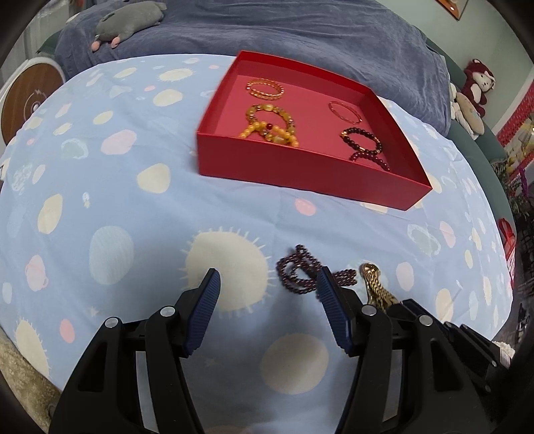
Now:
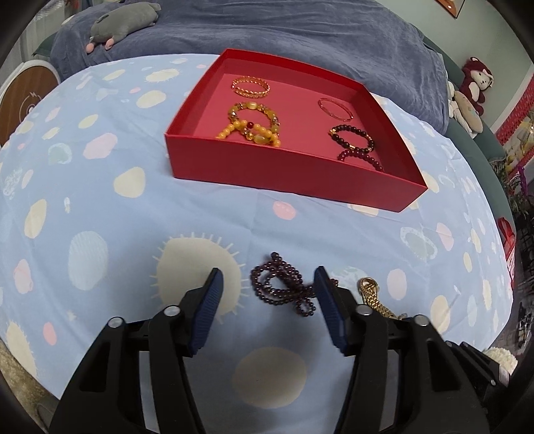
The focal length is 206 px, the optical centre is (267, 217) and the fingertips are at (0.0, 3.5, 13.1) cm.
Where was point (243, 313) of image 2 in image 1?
[270, 302]
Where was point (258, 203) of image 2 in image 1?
[281, 199]
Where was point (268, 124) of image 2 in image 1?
[285, 126]
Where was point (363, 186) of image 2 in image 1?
[374, 185]
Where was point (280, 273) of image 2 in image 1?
[304, 264]
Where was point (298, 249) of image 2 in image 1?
[318, 242]
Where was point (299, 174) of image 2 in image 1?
[319, 174]
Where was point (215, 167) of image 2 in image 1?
[241, 165]
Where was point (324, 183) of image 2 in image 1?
[340, 182]
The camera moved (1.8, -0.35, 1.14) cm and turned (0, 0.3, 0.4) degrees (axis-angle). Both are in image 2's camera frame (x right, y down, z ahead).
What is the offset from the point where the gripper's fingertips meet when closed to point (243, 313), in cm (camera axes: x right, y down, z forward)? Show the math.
Same point in image 1: (270, 302)
Lens distortion: too large to triangulate
Depth ~ 12.5 cm
Right of the camera ~ -1.6 cm
Down from the camera ~ 6.4 cm
Offset = (right, down, depth) - fingertips = (-1.6, 6.4, 12.5) - (0.0, 3.5, 13.1) = (-1.6, 2.9, -0.6) cm
If I closed now, would that point be between the fingertips? no
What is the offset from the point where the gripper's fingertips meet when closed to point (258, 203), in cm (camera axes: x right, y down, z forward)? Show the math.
Same point in image 1: (281, 199)
Lens distortion: small
With the camera's turn undone = (281, 199) rotated by (0, -0.3, -0.4) degrees = (280, 199)
Parallax in x = 280 - 258 = 22 px
Pixels from centre = 280 - 267 = 13 px
Depth = (focal length * move right - pixels from centre * move ahead) / parallax = (206 * 1.8 - 13 * 1.14) / 22 = (370.8 - 14.82) / 22 = 355.98 / 22 = 16.2 cm
Right of the camera = (x - centre x) * depth / focal length = (258 - 267) * 16.2 / 206 = -0.7 cm
Down from the camera = (y - centre y) * depth / focal length = (203 - 217) * 16.2 / 206 = -1.1 cm
Offset = (right, down, depth) - fingertips = (-0.7, -1.1, 16.2) - (0.0, 3.5, 13.1) = (-0.7, -4.6, 3.1) cm
If I closed now, would that point be between the fingertips? no
